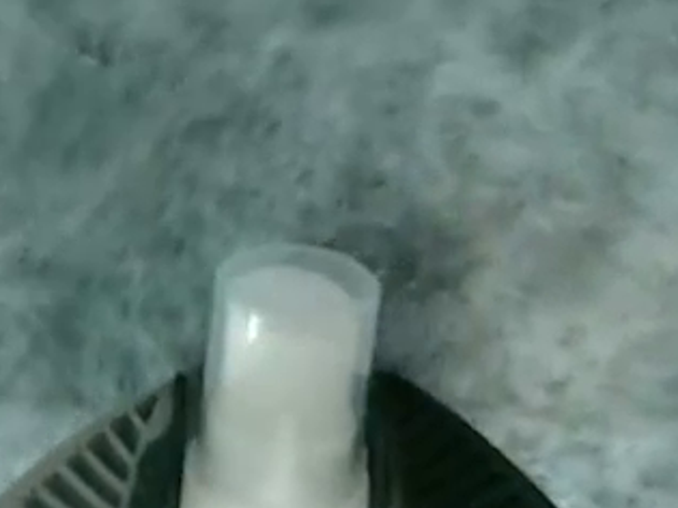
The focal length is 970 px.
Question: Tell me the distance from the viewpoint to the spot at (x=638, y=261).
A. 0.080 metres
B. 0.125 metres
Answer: B

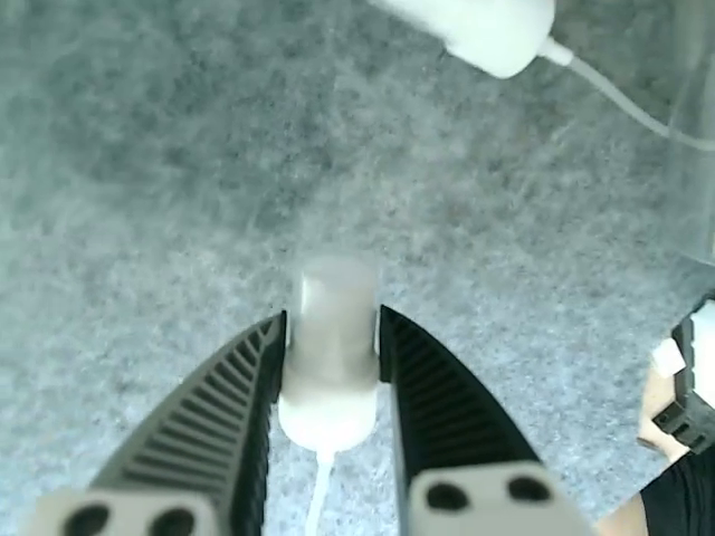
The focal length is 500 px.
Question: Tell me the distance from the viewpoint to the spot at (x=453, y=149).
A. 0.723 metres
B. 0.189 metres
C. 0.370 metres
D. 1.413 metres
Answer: B

